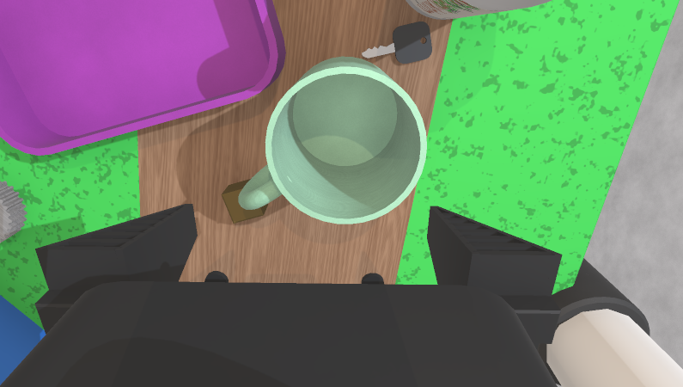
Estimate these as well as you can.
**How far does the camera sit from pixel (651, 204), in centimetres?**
Around 65 cm.

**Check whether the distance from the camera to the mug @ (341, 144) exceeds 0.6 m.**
No.

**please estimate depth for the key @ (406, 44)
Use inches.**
Looks like 11 in.

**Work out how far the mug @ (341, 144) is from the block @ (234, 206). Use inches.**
Around 3 in, point to point.

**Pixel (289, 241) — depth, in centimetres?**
32 cm or so.

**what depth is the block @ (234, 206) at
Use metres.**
0.29 m.

